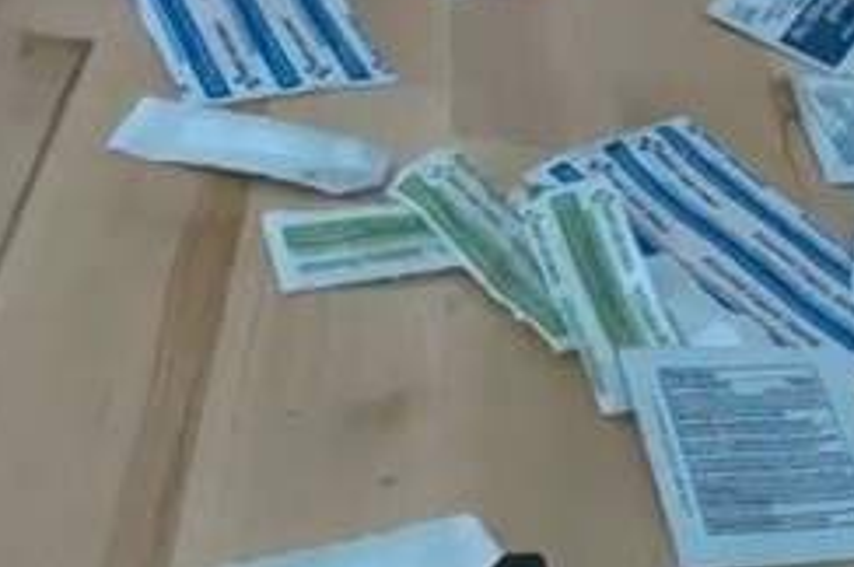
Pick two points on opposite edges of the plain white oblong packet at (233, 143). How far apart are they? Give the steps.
Physical size ≈ 6.0 cm
Edges: (123, 122), (385, 172)
Apparent size = √((385 - 123)² + (172 - 122)²) = 267 px
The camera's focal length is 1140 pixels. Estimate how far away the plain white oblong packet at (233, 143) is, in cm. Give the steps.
Depth = focal length × physical size / apparent size = 1140 × 6.0 / 267 = 25.6 cm
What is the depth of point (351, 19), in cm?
29.7
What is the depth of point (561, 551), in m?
0.195
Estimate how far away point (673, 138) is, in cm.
28.6
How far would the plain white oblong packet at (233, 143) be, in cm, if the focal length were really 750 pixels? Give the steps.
Depth = focal length × physical size / apparent size = 750 × 6.0 / 267 = 16.9 cm
